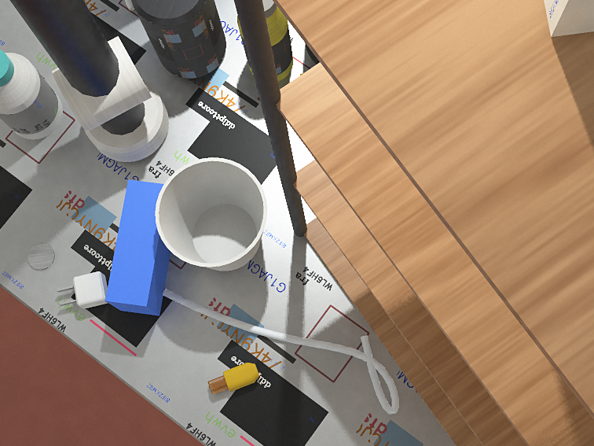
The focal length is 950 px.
Prompt: Depth to the coin at (41, 256), please. Round it.
Response: 86 cm

Prompt: please estimate depth for the plug at (235, 378)
Round it.
Response: 81 cm

Prompt: For this image, determine the depth of the spot at pixel (183, 36). Round it.
Response: 80 cm

Prompt: Find the distance between the block at (139, 253) and the camera. Round it.
Response: 80 cm

